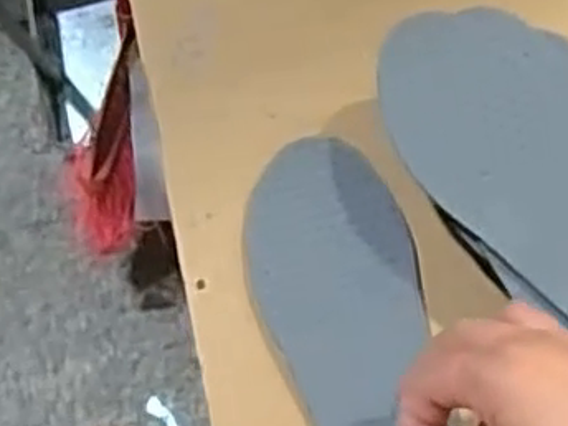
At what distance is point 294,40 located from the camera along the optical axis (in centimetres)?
51.9

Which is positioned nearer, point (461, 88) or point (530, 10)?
point (461, 88)

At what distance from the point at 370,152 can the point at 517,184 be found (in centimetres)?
8.4

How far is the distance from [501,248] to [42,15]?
87.5 cm

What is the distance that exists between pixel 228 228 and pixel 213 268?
21 millimetres

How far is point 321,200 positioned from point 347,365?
7.9cm

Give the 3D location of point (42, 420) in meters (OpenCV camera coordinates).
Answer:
(-0.244, 0.209, 1.041)

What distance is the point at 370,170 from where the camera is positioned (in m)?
0.485

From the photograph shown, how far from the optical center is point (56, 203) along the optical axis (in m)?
1.141

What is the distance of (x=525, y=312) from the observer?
1.220 ft

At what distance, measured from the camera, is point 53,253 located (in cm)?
112.2

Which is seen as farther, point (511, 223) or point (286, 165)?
point (286, 165)

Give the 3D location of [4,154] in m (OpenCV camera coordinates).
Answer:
(-0.314, -0.066, 1.174)

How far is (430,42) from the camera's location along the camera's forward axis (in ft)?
1.502

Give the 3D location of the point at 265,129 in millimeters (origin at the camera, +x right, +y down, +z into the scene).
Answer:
(-9, -40, 501)

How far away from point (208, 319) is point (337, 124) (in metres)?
0.115

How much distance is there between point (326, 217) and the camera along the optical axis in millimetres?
471

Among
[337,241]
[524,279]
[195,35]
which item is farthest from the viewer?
[195,35]

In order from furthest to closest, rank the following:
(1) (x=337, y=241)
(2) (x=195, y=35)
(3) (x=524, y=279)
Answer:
(2) (x=195, y=35) → (1) (x=337, y=241) → (3) (x=524, y=279)

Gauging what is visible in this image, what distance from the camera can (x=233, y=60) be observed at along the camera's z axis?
51.3cm

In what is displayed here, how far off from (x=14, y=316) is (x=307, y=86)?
0.673m

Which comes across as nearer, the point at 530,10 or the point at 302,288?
the point at 302,288

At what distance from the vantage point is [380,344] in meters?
0.444
